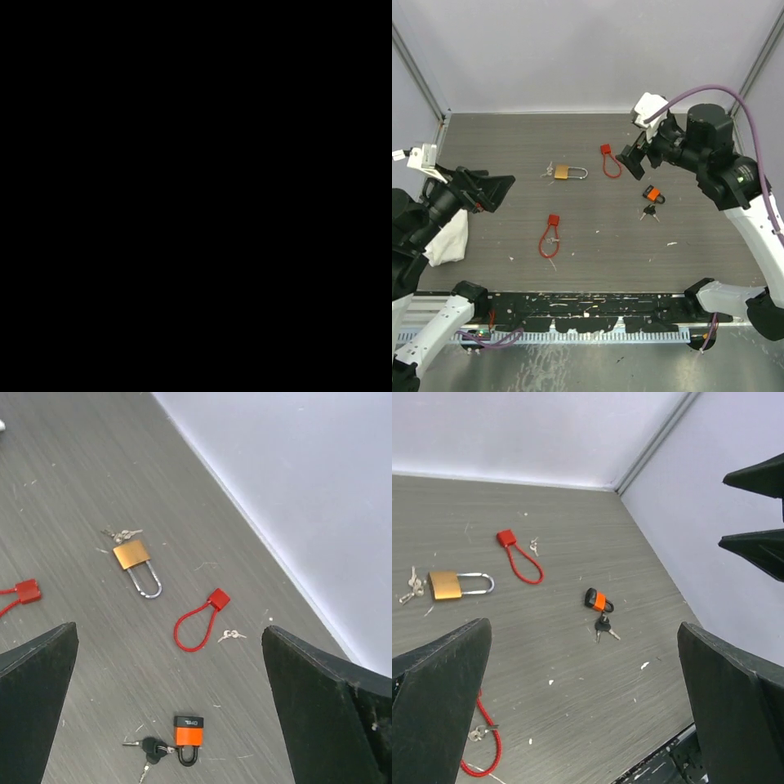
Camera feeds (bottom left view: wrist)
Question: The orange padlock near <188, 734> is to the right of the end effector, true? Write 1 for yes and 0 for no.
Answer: 1

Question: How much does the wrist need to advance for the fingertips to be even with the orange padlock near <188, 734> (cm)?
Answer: 6.7 cm

